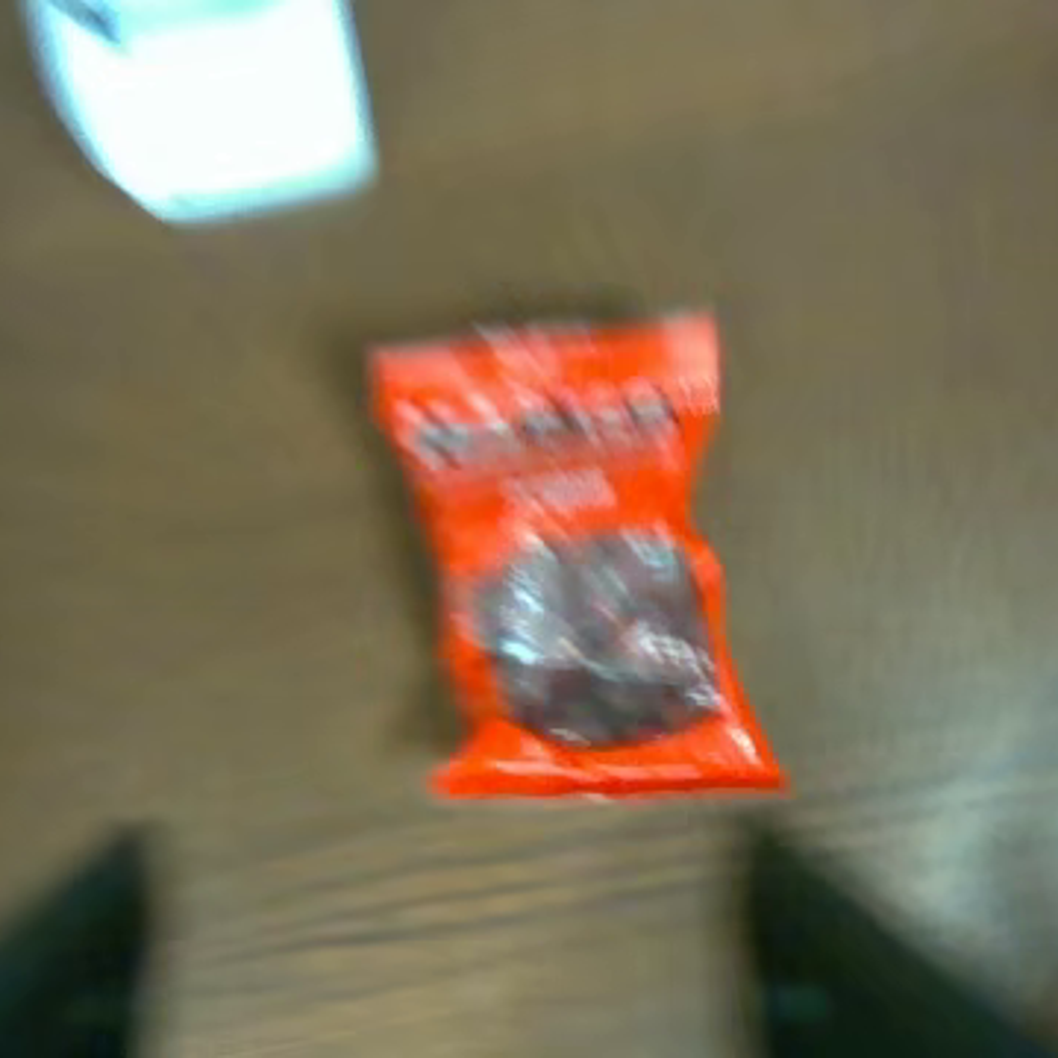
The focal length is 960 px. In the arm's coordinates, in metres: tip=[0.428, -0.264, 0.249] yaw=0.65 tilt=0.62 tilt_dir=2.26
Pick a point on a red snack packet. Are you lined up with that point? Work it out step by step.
Red snack packet: pixel (545, 421)
Where the gripper would land if lowered vertically: (465, 742)
Error right in the picture ~ 0.026 m
Error up in the picture ~ 0.107 m
Picture right, in the arm's axes = (cos(yaw), sin(yaw)) = (cos(0.65), sin(0.65)) = (0.796, 0.605)
Picture up, in the arm's axes = (-sin(yaw), cos(yaw)) = (-0.605, 0.796)
Move = error right * picture right + error up * picture up = 0.026 * (0.796, 0.605) + 0.107 * (-0.605, 0.796) = (-0.044, 0.101) m
New position = tip + move = (0.428, -0.264) + (-0.044, 0.101) = (0.384, -0.163) m
Length of the move = sqrt((-0.044)**2 + 0.101**2) = 0.110 m
Lined up (within 0.02 m)? 0.110 >= 0.02, so no
